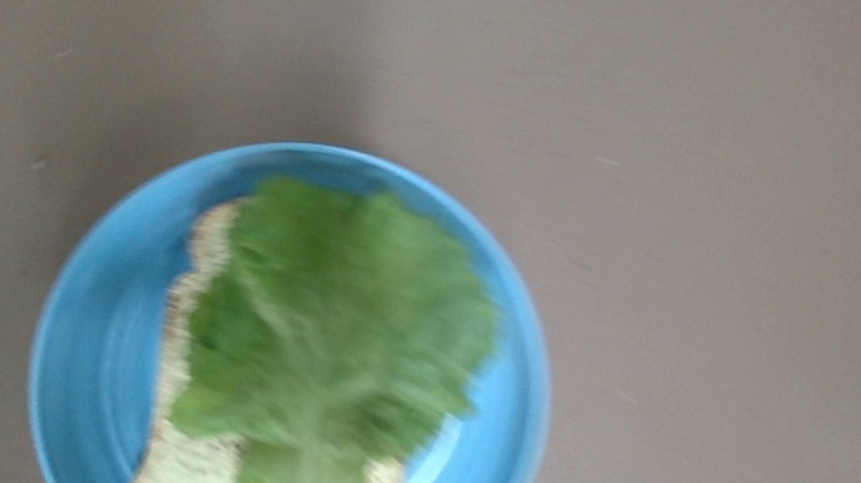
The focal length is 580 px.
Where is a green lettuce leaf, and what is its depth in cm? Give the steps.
Location: (343, 330)
Edges: (192, 343), (405, 457)
Size in pixels = √((405 - 192)² + (457 - 343)²) = 242 px
Physical size ≈ 9.1 cm
Depth = focal length × physical size / size in pixels = 580 × 9.1 / 242 = 21.8 cm
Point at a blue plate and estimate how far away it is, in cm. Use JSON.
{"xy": [102, 322], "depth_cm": 21.9}
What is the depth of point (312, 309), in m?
0.207
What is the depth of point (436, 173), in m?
0.247
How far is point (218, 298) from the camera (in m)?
0.208
